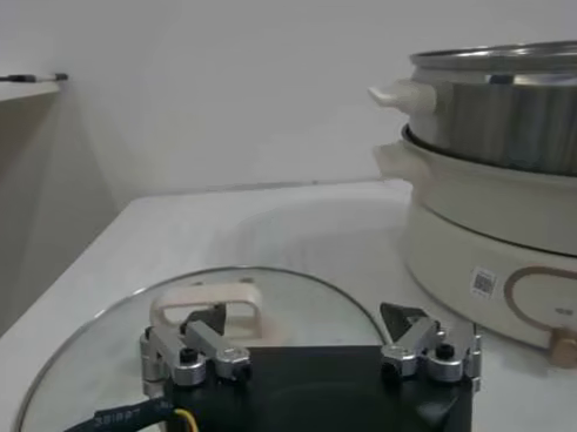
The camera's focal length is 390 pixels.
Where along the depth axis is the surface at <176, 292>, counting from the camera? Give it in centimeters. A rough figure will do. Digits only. 30
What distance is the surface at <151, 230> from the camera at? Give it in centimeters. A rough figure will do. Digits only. 58
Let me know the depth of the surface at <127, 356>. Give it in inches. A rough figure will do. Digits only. 13
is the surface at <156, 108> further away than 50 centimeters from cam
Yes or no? Yes.
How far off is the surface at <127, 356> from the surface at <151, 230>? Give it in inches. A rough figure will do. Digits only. 11
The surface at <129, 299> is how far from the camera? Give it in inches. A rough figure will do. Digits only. 16
